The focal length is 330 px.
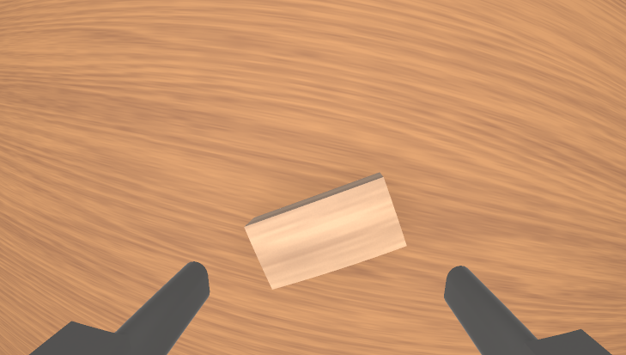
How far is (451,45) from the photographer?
164 millimetres

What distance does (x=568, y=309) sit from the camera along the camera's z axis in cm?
17.7

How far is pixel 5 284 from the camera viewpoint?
233 mm

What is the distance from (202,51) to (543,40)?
210 millimetres

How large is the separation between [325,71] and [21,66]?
0.868 feet

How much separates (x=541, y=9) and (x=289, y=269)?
22.1 cm

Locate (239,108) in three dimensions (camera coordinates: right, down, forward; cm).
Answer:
(-4.2, -3.9, 18.2)

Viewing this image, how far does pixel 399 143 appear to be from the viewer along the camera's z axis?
175 mm

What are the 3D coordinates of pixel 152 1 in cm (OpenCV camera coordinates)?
(-10.7, -11.6, 17.8)

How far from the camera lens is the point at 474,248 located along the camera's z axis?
17.9 centimetres

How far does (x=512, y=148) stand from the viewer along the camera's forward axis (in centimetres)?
16.8

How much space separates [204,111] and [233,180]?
4.4cm

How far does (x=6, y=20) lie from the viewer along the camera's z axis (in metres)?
0.193

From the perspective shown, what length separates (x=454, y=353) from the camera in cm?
19.0
